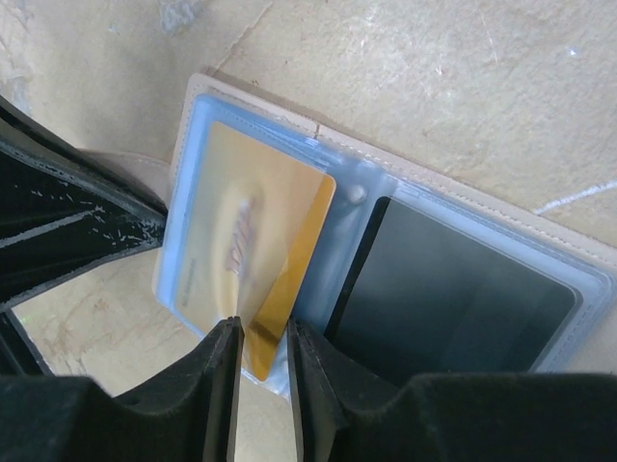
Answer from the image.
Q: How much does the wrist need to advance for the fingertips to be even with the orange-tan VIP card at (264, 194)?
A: Something like 0.035 m.
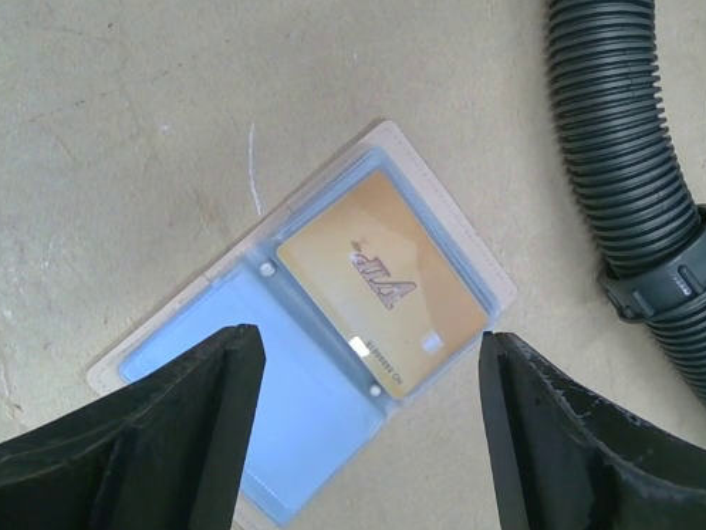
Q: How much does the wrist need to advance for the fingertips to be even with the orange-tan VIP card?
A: Something like 0.081 m.
